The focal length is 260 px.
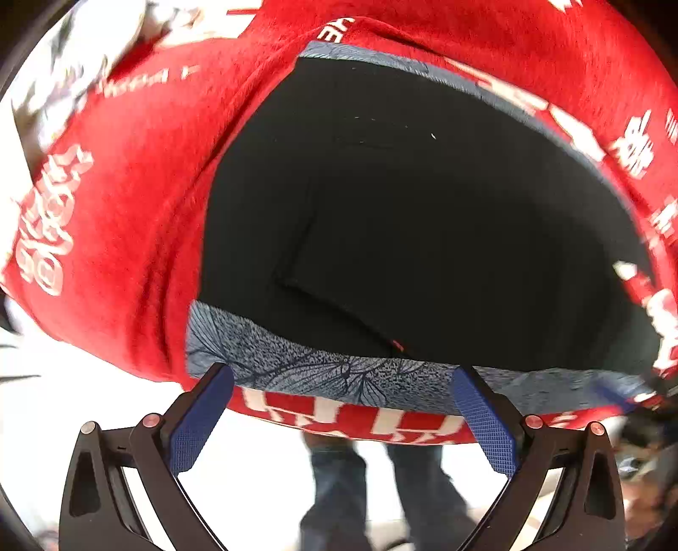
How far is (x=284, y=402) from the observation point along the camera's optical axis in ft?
0.47

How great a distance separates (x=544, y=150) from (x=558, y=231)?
0.10 meters

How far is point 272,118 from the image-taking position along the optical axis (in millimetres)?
137

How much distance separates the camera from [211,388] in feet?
0.28

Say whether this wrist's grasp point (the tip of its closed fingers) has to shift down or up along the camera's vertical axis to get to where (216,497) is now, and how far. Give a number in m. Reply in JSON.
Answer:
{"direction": "down", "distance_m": 0.609}

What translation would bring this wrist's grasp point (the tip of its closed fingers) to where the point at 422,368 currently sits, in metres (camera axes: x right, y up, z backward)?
(0.043, -0.007, 0.004)

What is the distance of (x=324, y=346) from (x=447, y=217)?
9.7cm

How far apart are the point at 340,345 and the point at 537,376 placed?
5.76 inches

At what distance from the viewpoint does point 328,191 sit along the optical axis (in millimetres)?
130

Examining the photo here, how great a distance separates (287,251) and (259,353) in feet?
0.17

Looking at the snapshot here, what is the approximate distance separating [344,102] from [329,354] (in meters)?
0.16

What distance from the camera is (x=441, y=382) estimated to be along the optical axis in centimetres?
12.9

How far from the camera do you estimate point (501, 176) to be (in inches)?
5.92

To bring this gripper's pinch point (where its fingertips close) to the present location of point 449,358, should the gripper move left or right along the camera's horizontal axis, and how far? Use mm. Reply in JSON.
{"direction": "right", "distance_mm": 59}

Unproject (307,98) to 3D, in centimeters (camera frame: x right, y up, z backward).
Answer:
(-2.2, 12.8, -14.3)

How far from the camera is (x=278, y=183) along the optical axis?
0.13 m

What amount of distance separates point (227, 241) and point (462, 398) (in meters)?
0.13

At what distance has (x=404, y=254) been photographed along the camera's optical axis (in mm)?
128

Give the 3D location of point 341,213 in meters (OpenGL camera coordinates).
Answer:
(0.001, 0.038, -0.128)

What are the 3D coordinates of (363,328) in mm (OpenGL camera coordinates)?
(11, -19, -124)

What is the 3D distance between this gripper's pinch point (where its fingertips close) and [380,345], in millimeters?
22

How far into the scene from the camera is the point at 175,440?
56mm
